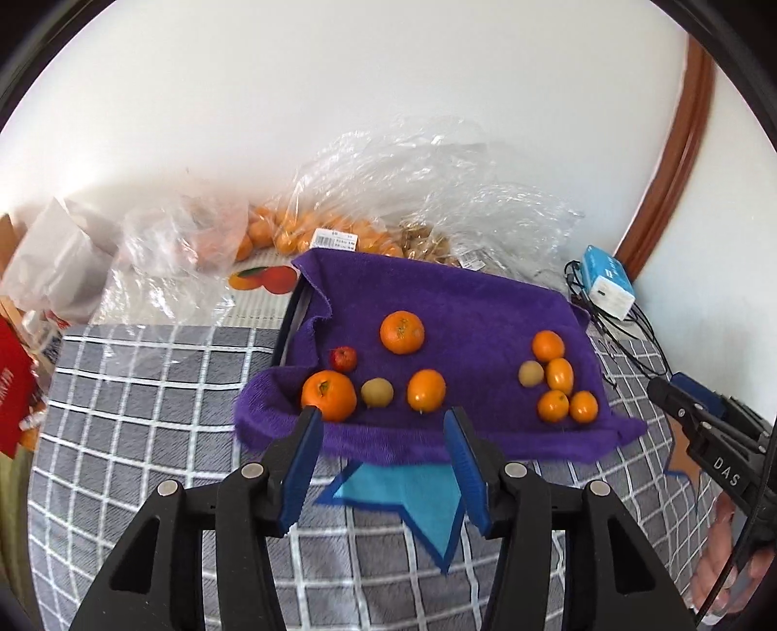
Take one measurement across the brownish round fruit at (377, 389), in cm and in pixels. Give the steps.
Physical size ≈ 2.4 cm
Endpoints: (377, 377), (377, 407)
Size in pixels = 407 − 377 = 30 px
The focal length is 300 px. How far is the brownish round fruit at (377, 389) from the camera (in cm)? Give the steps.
Depth = focal length × physical size / size in pixels = 300 × 2.4 / 30 = 24.0 cm
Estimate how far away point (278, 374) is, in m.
0.212
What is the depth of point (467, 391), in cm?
26.7
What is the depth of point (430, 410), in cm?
23.6
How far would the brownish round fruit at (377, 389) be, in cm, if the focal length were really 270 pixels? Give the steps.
Depth = focal length × physical size / size in pixels = 270 × 2.4 / 30 = 21.6 cm
